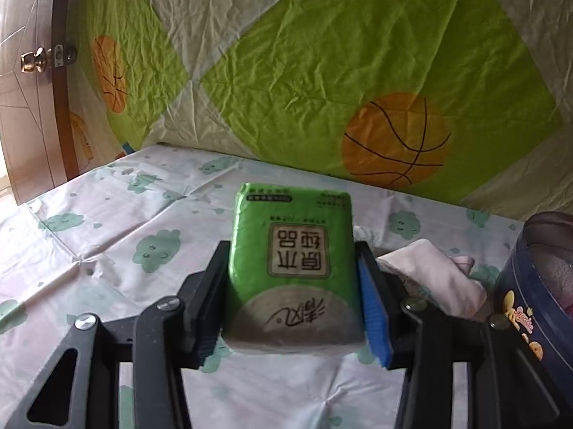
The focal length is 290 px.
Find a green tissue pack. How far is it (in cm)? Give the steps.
Location: (294, 282)
Edges: (228, 265), (357, 276)
Apparent size = sqrt((357 - 228)^2 + (276 - 265)^2) = 129 px
Real size: about 4.6 cm
Distance = focal length * real size / apparent size = 290 * 4.6 / 129 = 10.3 cm
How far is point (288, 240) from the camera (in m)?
0.105
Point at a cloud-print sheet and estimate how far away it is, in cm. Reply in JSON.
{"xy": [325, 404], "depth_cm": 13.9}
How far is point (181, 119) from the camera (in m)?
0.476
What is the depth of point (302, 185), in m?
0.423
